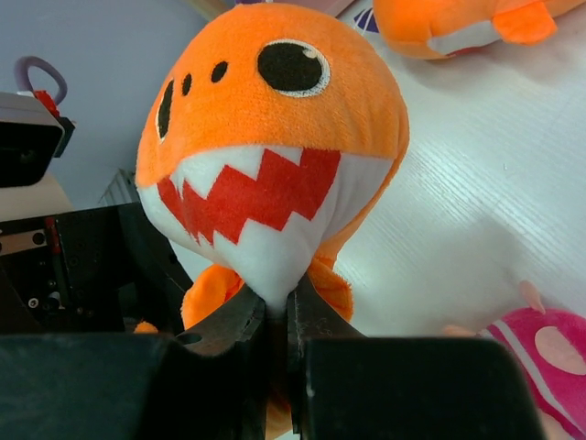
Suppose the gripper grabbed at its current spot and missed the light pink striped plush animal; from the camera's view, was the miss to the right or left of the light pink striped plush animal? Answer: left
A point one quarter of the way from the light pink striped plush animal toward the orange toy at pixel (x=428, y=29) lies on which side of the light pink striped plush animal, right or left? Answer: left
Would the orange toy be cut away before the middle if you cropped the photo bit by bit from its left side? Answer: no
